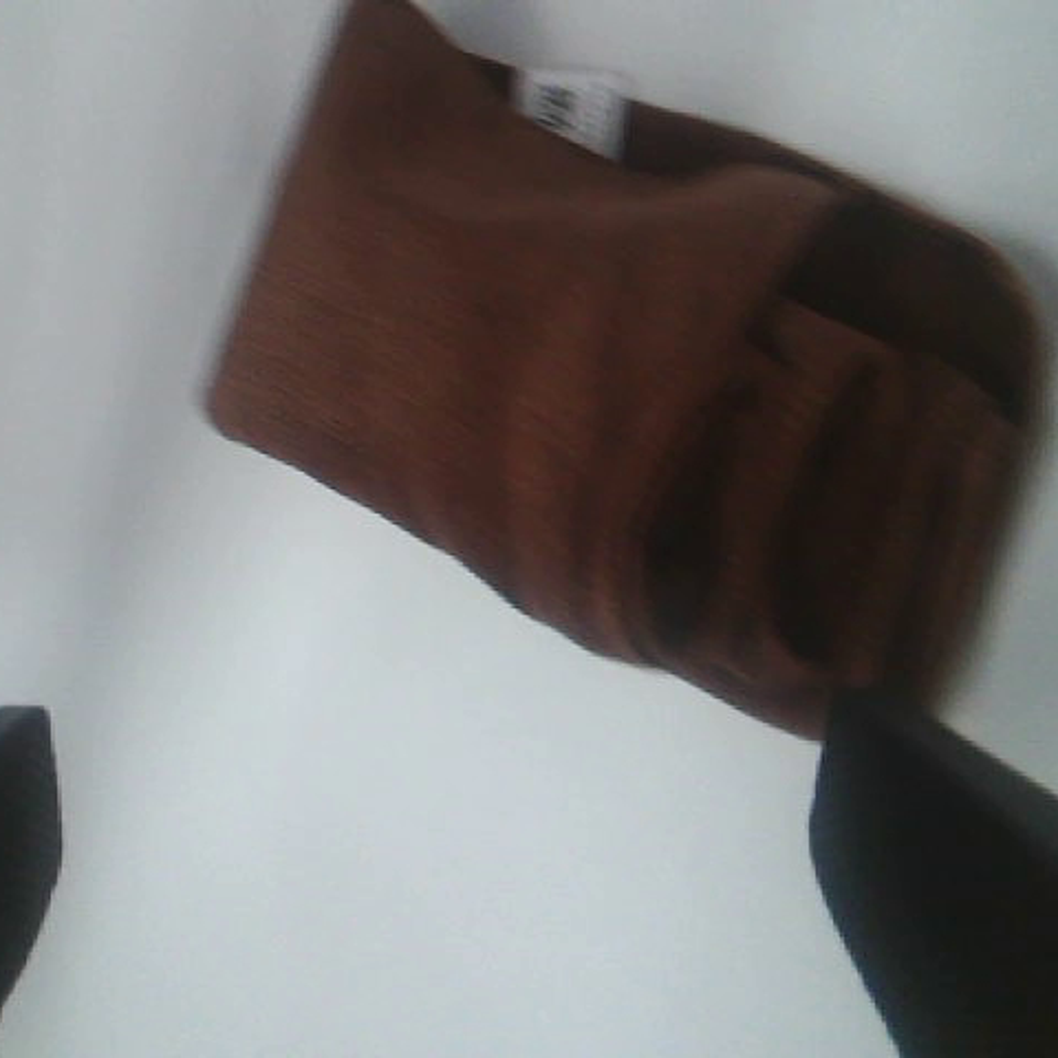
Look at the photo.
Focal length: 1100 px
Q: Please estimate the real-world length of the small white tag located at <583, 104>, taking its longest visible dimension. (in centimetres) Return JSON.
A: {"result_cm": 3}
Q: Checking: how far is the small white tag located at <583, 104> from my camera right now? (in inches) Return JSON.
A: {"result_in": 10}
